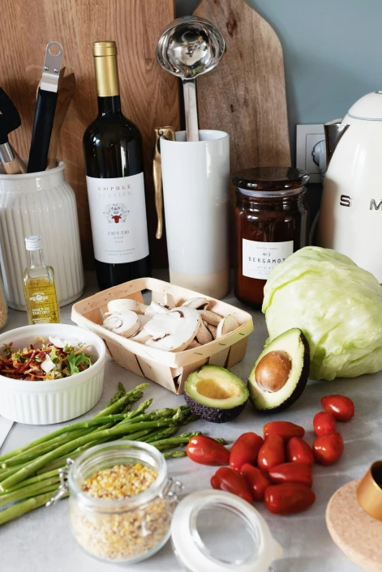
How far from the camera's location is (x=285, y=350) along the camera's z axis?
36.0 inches

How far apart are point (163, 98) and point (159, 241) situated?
32 cm

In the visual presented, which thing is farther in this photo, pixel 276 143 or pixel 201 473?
pixel 276 143

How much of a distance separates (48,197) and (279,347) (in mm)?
559

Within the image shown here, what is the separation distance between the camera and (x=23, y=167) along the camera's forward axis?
125 cm

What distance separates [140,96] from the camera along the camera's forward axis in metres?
1.29

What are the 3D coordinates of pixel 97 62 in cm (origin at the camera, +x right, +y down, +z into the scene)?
(-17, -41, 112)

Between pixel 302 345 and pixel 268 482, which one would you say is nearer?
pixel 268 482

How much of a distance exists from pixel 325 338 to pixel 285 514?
31cm

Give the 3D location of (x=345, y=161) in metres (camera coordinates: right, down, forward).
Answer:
(0.29, -0.23, 1.15)

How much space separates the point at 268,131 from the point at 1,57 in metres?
0.58

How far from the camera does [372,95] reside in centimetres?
112

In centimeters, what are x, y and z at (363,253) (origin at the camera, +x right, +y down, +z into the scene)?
(33, -6, 117)

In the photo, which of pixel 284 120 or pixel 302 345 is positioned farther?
pixel 284 120

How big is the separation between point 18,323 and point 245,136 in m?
0.62

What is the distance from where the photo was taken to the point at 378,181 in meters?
1.11

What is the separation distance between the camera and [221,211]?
47.2 inches

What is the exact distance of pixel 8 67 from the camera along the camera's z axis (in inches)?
50.4

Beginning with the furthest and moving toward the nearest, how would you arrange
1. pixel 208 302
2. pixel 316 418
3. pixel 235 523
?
pixel 208 302 → pixel 316 418 → pixel 235 523

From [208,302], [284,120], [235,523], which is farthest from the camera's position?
[284,120]

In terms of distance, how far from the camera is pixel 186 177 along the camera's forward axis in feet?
3.78

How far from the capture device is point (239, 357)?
1.03 metres

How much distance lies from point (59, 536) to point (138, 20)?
984 millimetres
